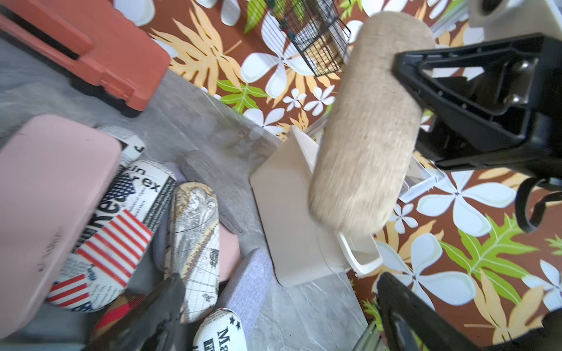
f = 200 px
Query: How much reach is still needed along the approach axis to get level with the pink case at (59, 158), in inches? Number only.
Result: 4
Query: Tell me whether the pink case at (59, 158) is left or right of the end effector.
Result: left
